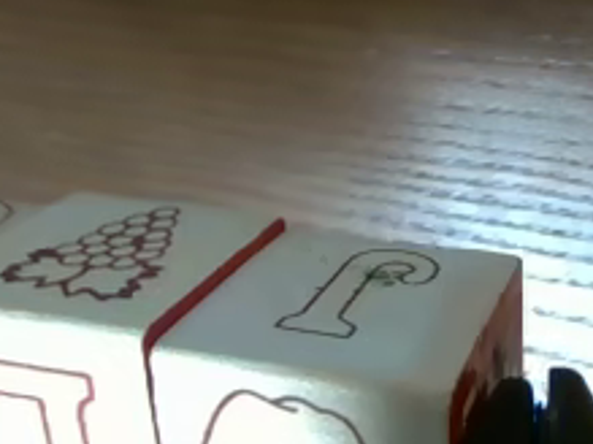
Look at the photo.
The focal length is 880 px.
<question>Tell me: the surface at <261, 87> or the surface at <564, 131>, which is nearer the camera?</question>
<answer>It looks like the surface at <564, 131> is nearer.</answer>
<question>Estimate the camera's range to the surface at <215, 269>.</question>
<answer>10.2 cm, roughly.</answer>
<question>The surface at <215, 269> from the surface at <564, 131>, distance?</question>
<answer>9.3 cm or so.</answer>
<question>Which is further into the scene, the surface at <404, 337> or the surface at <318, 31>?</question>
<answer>The surface at <318, 31> is farther.</answer>
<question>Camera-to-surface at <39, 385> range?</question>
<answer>About 9.9 cm from the camera.</answer>
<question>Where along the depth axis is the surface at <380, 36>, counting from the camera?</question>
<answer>The surface at <380, 36> sits about 18.0 cm away.</answer>
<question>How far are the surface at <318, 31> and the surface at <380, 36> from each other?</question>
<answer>Roughly 1.4 cm.</answer>
